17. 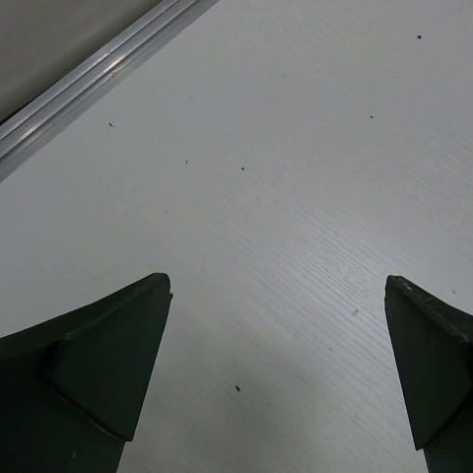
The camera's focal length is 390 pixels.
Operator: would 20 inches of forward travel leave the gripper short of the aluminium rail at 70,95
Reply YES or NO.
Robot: NO.
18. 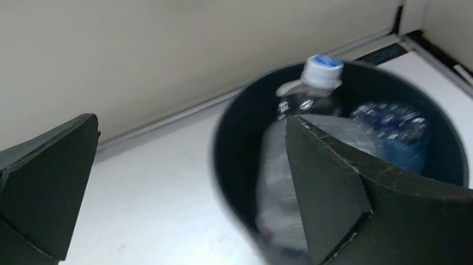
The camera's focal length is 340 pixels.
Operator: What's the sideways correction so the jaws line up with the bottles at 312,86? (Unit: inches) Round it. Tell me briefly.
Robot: From here, 4 inches to the right.
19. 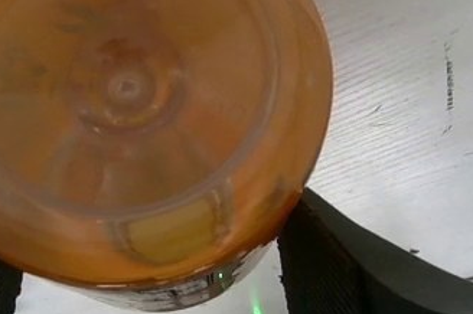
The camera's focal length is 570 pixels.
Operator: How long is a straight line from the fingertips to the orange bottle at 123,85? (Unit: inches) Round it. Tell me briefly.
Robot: About 2 inches from the orange bottle at 123,85.
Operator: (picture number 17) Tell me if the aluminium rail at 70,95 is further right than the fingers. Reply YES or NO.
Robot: NO.
